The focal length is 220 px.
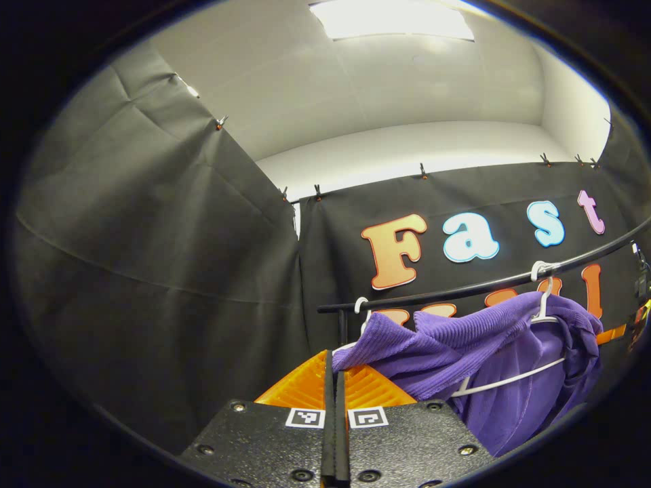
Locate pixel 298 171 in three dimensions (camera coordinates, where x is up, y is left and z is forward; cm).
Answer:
(93.8, 32.2, 234.9)

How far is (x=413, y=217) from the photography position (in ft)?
2.891

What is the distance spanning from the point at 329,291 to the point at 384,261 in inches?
10.86

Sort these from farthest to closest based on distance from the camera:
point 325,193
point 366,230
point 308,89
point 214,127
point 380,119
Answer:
point 380,119 > point 308,89 > point 325,193 > point 366,230 > point 214,127

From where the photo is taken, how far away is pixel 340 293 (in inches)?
35.15

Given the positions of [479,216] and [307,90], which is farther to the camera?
[307,90]

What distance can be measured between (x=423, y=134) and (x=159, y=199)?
8.164 ft

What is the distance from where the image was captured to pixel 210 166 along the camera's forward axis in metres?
0.621

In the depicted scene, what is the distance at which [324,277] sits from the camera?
0.947 meters

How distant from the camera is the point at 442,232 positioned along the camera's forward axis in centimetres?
78.3

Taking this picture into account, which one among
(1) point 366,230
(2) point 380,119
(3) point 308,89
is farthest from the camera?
(2) point 380,119

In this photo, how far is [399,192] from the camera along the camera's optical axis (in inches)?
38.96

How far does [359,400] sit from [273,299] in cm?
71.0

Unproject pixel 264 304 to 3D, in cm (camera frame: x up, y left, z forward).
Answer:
(-22.9, 20.5, 68.1)

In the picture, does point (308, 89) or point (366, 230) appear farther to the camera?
point (308, 89)

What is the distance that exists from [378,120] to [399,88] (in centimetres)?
58.6

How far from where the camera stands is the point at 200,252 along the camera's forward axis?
0.497 m

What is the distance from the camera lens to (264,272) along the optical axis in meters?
0.748

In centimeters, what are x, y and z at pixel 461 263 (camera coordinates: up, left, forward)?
(-8.2, -49.7, 68.0)

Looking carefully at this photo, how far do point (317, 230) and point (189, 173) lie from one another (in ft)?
2.294

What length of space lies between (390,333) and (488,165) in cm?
120.0

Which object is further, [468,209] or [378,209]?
[378,209]

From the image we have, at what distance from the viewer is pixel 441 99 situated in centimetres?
180.2
